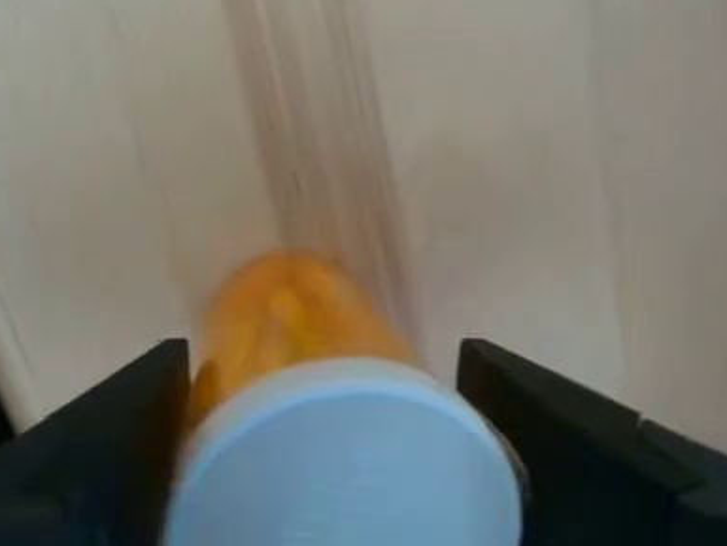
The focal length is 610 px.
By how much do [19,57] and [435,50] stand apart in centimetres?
8.5

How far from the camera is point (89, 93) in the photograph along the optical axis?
0.387ft

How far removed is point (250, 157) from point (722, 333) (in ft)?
0.40

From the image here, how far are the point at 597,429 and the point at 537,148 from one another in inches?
3.03

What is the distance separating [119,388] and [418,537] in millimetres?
42

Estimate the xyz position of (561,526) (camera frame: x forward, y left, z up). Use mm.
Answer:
(85, -25, -33)

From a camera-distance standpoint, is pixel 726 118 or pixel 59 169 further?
pixel 726 118

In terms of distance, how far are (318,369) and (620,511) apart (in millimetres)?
38

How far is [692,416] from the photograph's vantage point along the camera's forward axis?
169mm

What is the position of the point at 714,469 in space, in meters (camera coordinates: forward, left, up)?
(0.068, -0.036, -0.020)

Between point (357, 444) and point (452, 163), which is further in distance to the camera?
point (452, 163)

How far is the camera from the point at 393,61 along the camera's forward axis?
12.7cm

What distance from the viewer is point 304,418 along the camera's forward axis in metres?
0.07

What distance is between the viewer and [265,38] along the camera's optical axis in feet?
0.40

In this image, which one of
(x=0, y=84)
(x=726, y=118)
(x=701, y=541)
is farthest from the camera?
(x=726, y=118)

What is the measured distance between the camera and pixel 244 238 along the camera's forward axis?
133 mm

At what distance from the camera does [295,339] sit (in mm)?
98

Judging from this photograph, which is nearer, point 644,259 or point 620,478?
point 620,478

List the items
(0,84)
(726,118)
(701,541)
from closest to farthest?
(701,541)
(0,84)
(726,118)

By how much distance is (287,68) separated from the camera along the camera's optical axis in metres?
0.12

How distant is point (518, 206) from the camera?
0.14 meters

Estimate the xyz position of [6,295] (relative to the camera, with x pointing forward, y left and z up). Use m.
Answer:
(0.128, 0.080, -0.005)

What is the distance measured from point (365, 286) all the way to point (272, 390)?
0.243 ft
